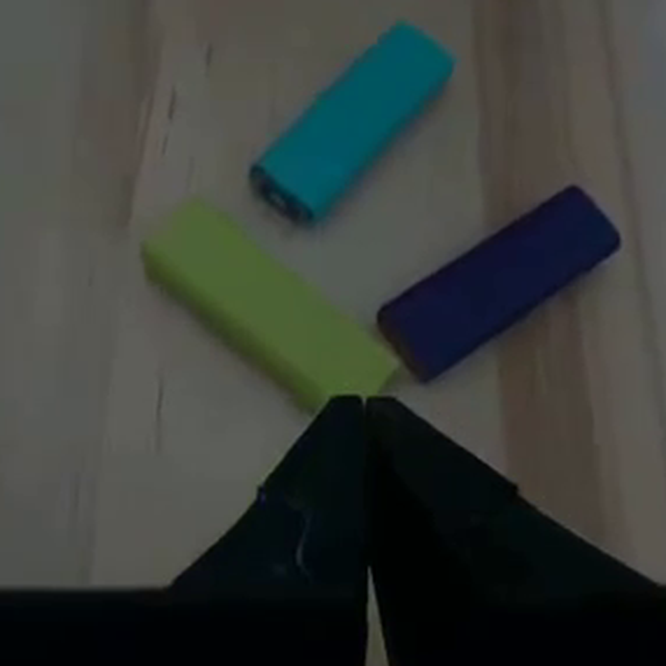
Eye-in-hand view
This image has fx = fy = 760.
1. If something is placed just right of the purple block at x=499, y=282 in the picture, is it on the side of the purple block at x=499, y=282 that faces the yellow-green block at x=266, y=301? Return JSON.
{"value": "no"}
2. If the yellow-green block at x=266, y=301 and the purple block at x=499, y=282 were packed into a tray keeping their left-to-right order from the photo, which end would the purple block at x=499, y=282 go in, right or left? Return JSON.
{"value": "right"}
3. Suppose a haze effect is added that grows stronger toward the top of the picture; which of the yellow-green block at x=266, y=301 or the cyan block at x=352, y=119 looks hazier? Return JSON.
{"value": "the cyan block"}
